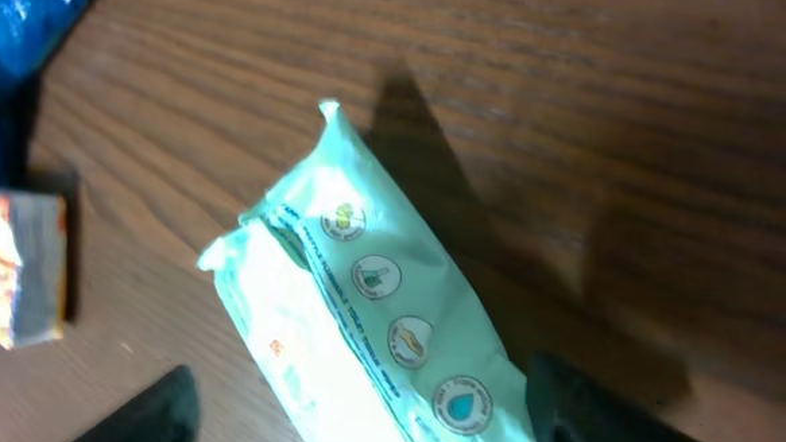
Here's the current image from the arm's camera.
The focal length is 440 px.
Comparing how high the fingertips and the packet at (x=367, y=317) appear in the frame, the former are lower.
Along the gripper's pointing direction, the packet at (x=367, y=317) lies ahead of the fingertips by 2.0cm.
